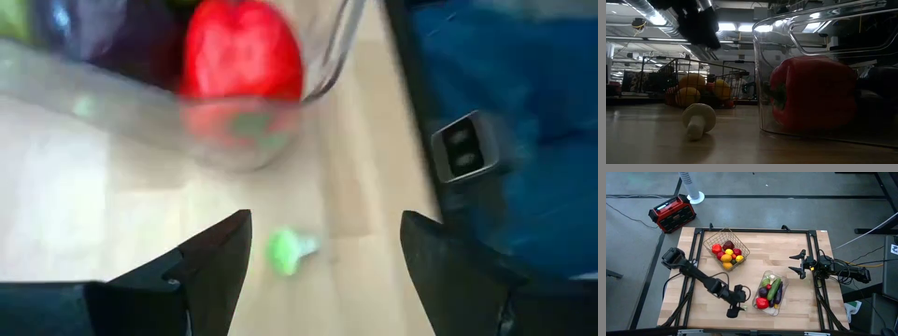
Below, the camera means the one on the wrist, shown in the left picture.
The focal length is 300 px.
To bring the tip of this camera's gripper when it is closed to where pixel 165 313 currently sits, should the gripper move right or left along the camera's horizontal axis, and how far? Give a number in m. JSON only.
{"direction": "left", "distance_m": 0.033}

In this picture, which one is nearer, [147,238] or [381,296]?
[147,238]

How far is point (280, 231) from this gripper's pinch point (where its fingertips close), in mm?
100

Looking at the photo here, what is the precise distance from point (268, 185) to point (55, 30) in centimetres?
13.7

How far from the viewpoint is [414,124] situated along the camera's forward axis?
10.42 inches

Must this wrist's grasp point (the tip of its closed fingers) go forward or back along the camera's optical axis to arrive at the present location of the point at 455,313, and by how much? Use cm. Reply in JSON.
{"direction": "back", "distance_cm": 3.4}

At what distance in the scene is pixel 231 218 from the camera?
0.314ft

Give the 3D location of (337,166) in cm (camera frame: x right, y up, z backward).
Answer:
(2.8, 0.4, -23.2)

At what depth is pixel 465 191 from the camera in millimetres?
224

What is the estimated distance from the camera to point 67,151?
0.616ft

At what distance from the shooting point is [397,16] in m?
0.30

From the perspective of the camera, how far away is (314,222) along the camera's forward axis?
0.21m

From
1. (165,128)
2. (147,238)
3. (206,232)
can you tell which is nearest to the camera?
(206,232)

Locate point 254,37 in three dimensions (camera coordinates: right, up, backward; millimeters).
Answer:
(-26, 72, -163)

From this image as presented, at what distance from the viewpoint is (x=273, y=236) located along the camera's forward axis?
7.93 inches

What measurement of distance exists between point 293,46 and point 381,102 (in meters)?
0.12

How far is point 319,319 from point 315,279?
0.081ft

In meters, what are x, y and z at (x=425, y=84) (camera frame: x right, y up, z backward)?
(0.115, 0.081, -0.280)

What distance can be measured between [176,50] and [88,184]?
10.0 cm

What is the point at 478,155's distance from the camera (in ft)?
0.69

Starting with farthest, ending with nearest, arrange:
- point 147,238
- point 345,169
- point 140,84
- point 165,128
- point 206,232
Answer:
point 345,169, point 165,128, point 147,238, point 140,84, point 206,232

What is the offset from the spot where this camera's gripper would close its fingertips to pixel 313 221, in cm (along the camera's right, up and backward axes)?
(-0.2, -1.6, -10.3)

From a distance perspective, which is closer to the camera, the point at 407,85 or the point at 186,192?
the point at 186,192

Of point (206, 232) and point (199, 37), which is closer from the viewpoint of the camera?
point (206, 232)

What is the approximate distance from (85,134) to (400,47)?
10.73 inches

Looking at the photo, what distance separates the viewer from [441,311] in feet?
0.27

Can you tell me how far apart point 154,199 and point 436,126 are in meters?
0.22
